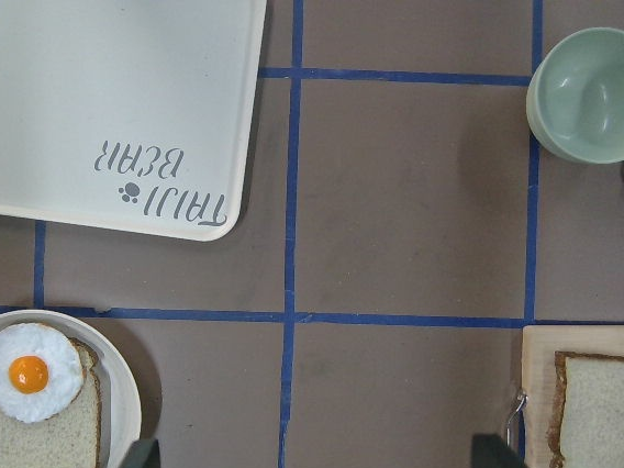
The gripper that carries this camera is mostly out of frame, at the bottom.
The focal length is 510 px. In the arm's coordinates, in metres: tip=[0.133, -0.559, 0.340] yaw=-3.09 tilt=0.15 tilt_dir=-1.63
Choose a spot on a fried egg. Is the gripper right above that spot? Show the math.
Fried egg: at (34, 378)
Spot straight below the gripper: (283, 337)
Offset right in the image ≈ -0.230 m
Offset up in the image ≈ -0.029 m
Image right, in the arm's axes = (cos(yaw), sin(yaw)) = (cos(-3.09), sin(-3.09)) = (-0.999, -0.052)
Image up, in the arm's axes = (-sin(yaw), cos(yaw)) = (0.052, -0.999)
Move = offset right × image right + offset up × image up = -0.230 × (-0.999, -0.052) + (-0.029) × (0.052, -0.999) = (0.228, 0.041) m
Target = tip + move = (0.133, -0.559) + (0.228, 0.041) = (0.361, -0.518) m
Distance to move = √(0.228² + 0.041²) = 0.232 m
Lined up (within 0.02 m)? 0.232 ≥ 0.02, so no
